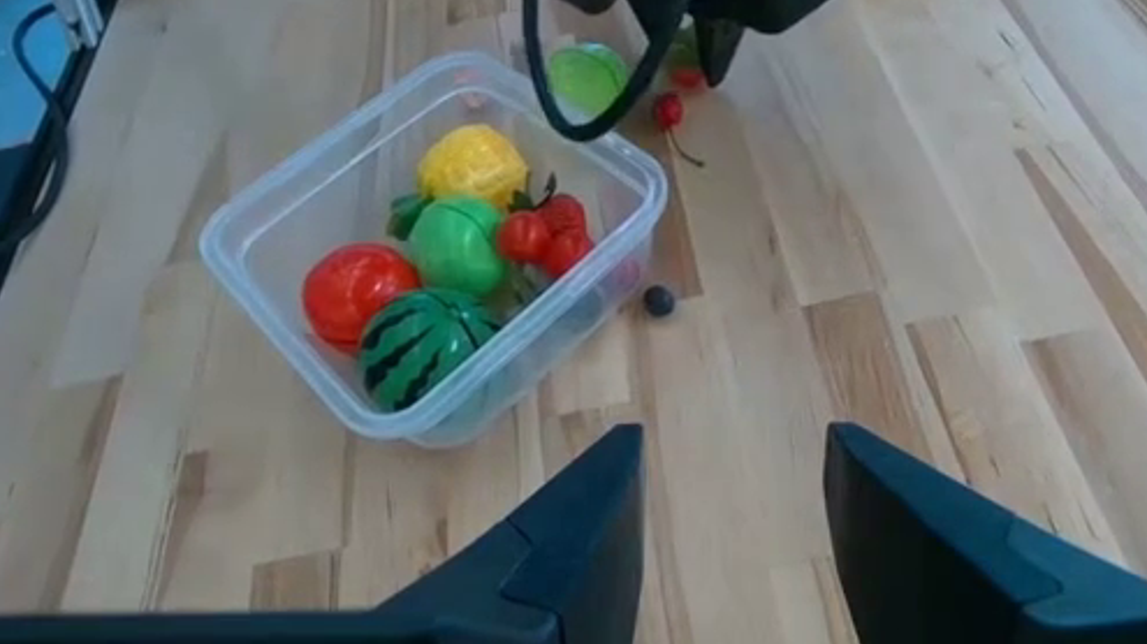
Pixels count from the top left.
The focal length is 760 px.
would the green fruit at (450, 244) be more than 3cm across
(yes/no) yes
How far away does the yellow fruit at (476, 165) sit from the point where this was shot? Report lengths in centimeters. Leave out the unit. 39.4
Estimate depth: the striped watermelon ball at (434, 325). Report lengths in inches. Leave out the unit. 12.9
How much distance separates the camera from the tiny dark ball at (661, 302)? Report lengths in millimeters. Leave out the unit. 379
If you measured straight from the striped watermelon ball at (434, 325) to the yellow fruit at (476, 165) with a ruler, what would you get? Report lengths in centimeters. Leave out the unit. 10.8
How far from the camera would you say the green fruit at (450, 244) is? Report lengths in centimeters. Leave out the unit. 35.3
